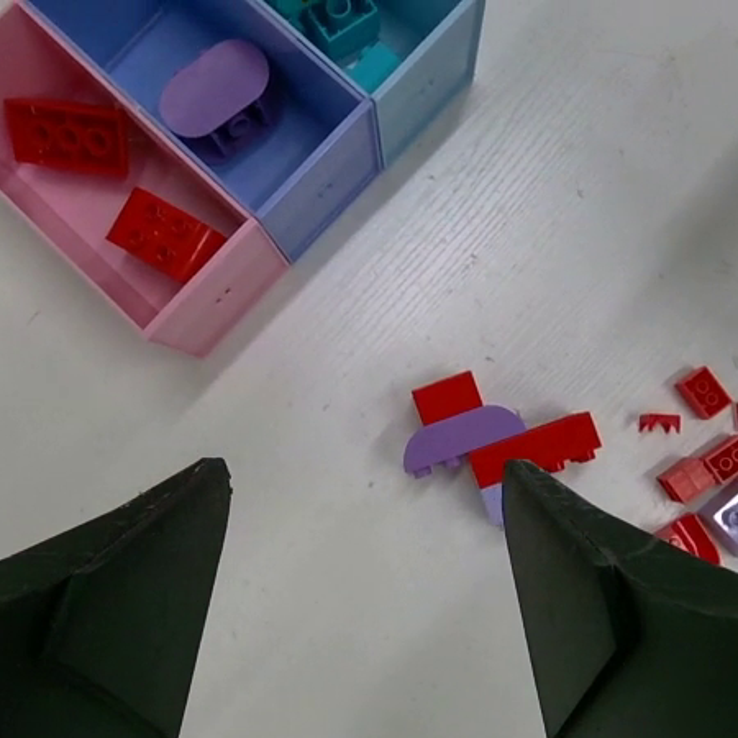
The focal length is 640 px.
sideways move to the pink bin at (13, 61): Left 18 centimeters
forward distance from the gripper tips along the approach axis to the pink bin: 26 centimeters
